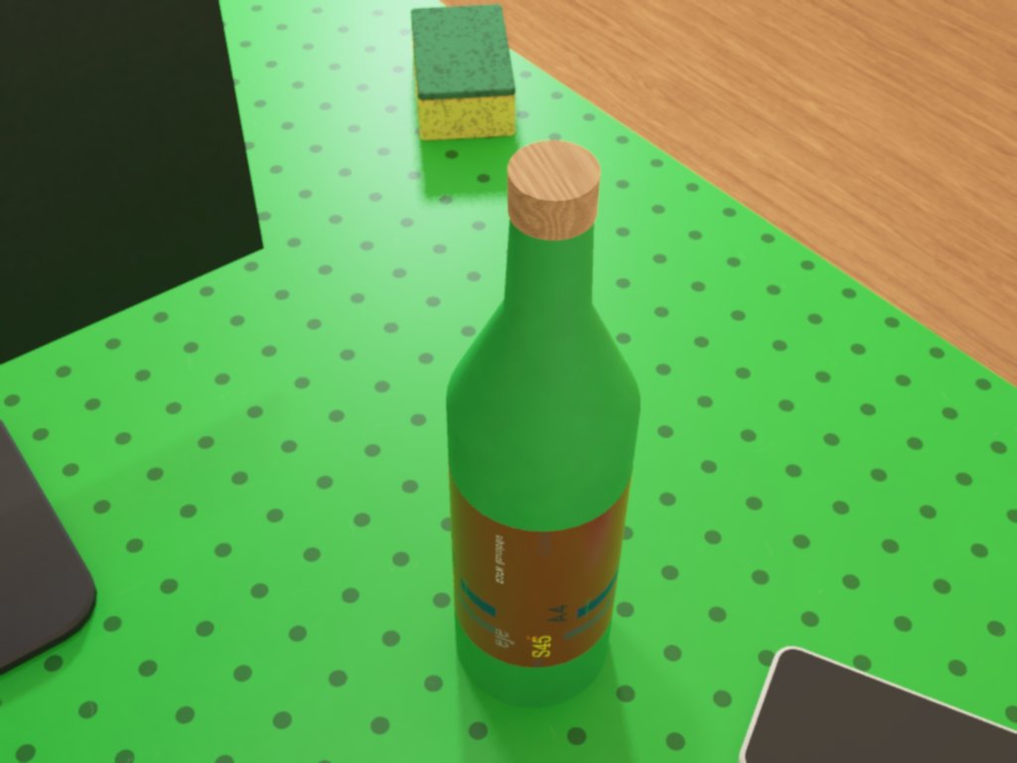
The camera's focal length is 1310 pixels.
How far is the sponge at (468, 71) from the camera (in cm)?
89.1
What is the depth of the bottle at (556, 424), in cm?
50.1
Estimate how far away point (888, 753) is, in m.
0.604
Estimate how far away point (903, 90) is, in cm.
202.8
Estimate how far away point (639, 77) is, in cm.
204.2
